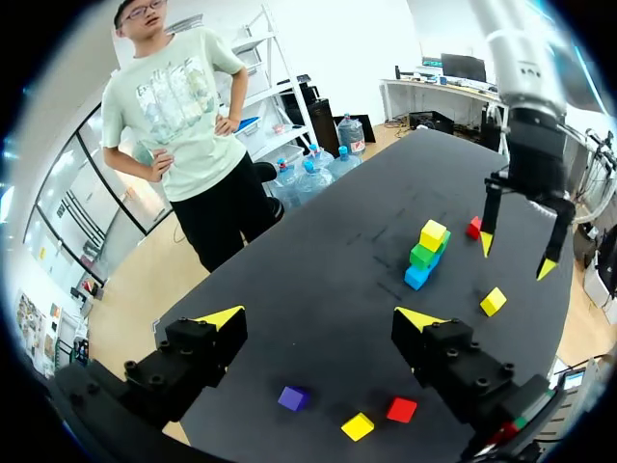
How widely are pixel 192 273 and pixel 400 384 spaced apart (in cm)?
185.4

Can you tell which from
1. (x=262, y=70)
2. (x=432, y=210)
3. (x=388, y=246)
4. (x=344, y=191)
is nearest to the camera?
(x=388, y=246)

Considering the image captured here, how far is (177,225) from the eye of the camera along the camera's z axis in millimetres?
2253

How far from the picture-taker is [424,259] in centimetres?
26.7

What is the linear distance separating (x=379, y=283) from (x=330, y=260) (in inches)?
4.11

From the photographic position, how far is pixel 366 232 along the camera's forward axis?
40.6 centimetres

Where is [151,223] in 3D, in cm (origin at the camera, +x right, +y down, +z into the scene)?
(-280.9, -20.9, 257.4)

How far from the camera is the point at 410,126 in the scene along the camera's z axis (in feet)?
7.258

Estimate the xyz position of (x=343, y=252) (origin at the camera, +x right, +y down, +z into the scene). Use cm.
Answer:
(4.9, 3.2, 39.0)

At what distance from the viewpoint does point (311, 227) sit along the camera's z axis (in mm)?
458

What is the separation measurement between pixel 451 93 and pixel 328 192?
9.623 ft

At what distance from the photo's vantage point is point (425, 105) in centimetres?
230.2

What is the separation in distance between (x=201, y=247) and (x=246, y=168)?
1.078 ft

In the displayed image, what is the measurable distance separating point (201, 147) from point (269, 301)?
46.8 centimetres

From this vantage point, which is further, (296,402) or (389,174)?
(389,174)

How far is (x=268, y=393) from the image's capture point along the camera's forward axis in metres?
0.242

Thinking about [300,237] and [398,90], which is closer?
[300,237]

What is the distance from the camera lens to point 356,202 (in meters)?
0.476

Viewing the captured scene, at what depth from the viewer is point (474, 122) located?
1882 mm

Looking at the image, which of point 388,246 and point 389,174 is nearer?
point 388,246

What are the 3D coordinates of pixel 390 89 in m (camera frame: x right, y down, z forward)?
(1.015, -2.046, 2.163)

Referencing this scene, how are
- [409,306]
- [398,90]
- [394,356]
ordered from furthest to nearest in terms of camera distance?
[398,90]
[409,306]
[394,356]

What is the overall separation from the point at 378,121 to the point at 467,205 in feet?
8.579
